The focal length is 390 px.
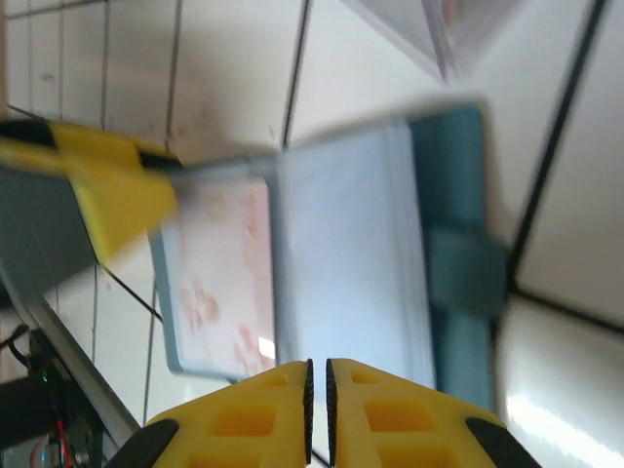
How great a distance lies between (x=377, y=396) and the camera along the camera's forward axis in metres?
0.071

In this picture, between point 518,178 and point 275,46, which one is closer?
point 518,178

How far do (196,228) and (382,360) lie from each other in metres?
0.105

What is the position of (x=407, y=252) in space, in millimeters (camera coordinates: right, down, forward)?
(29, 4, 118)

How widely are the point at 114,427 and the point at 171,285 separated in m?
0.210

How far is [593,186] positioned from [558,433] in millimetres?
67

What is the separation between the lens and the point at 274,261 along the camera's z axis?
15.8 centimetres

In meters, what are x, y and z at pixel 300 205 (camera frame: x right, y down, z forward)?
(-0.004, -0.013, 0.148)

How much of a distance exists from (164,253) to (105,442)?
25.4 cm

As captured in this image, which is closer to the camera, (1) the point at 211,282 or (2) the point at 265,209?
(2) the point at 265,209

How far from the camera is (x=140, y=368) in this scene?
28.0cm

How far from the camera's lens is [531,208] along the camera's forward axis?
105mm

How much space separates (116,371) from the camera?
31.1 centimetres

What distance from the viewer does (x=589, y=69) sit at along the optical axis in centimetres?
9.5

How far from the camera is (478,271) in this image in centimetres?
10.5

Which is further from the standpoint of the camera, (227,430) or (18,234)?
(18,234)

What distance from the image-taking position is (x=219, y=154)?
0.197 meters
